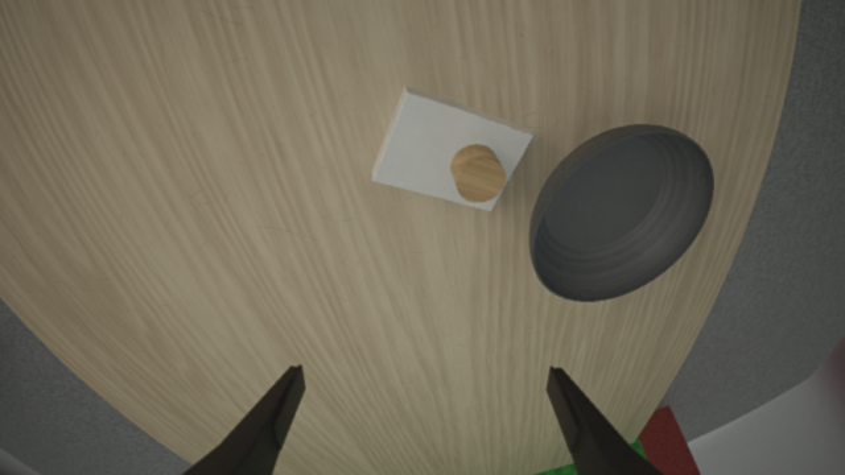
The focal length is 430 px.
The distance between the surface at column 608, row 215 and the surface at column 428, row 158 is 13.6 centimeters.
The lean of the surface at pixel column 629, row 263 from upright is 32°.
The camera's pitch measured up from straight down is 40°.
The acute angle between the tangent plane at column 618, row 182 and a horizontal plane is 0°.
